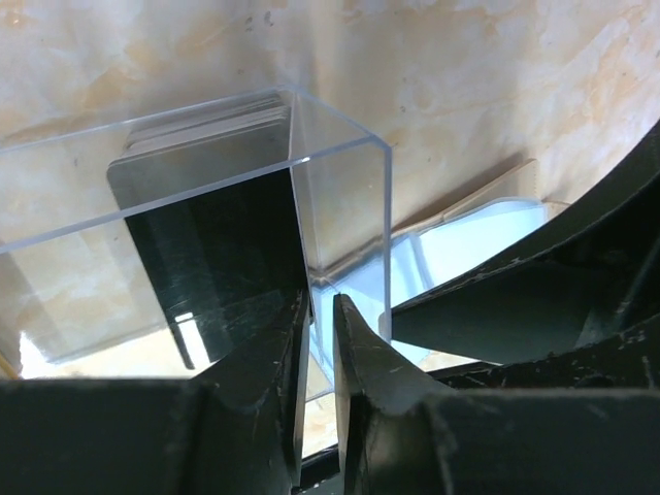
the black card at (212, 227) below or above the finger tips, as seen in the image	Above
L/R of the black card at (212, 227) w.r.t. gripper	Left
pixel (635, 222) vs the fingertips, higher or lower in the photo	Higher
